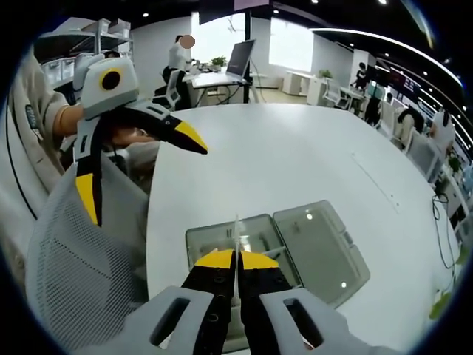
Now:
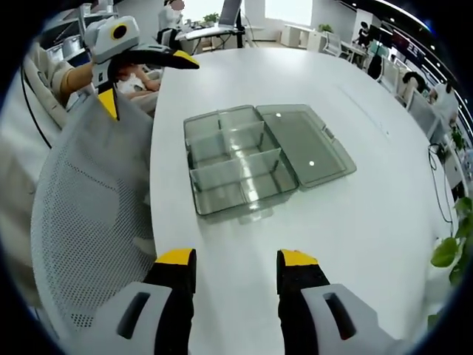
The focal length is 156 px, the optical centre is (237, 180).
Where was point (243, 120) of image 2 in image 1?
[257, 229]
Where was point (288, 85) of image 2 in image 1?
[301, 161]
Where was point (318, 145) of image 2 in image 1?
[337, 256]
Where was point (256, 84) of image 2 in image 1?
[267, 161]
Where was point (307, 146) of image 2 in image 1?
[326, 260]
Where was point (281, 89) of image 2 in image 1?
[295, 168]
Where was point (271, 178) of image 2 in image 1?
hidden
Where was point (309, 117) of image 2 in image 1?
[328, 218]
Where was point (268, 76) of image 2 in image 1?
[279, 148]
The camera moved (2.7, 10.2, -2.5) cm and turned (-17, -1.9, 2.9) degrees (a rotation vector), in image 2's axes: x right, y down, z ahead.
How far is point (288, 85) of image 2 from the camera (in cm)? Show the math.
In image 1: (301, 161)
Lens distortion: too large to triangulate
Depth ≈ 35.8 cm
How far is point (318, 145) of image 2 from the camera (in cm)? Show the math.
In image 1: (337, 256)
Lens distortion: too large to triangulate
Depth ≈ 21.6 cm
